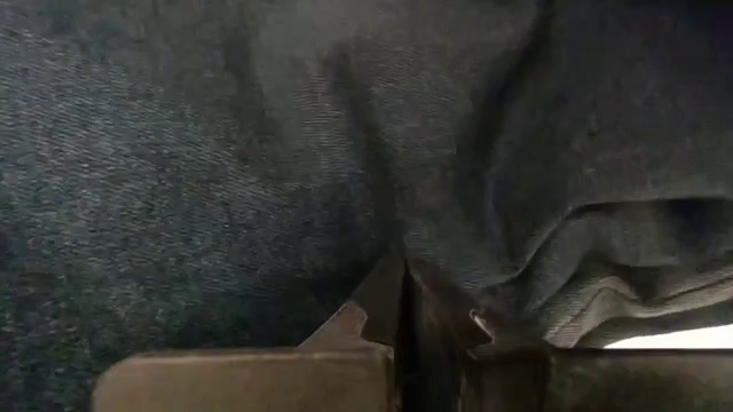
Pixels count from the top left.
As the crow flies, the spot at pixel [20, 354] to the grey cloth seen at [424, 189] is 124 mm.
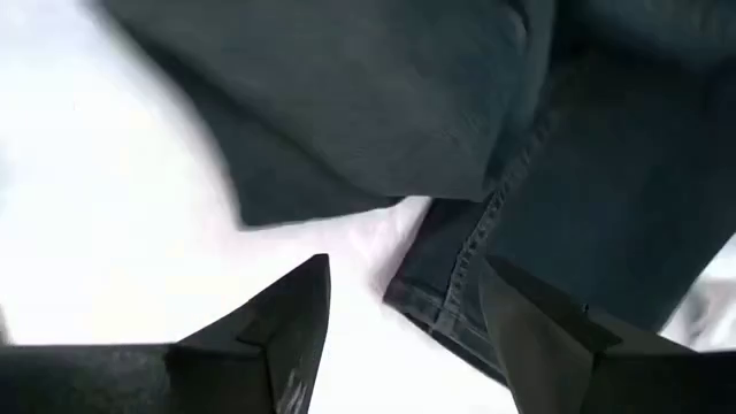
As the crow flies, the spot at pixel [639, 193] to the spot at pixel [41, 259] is 386 mm.
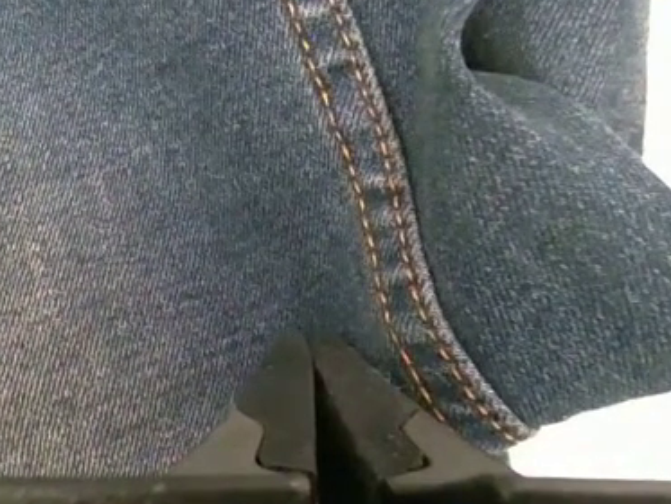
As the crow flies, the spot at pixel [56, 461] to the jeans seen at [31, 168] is 56 mm.
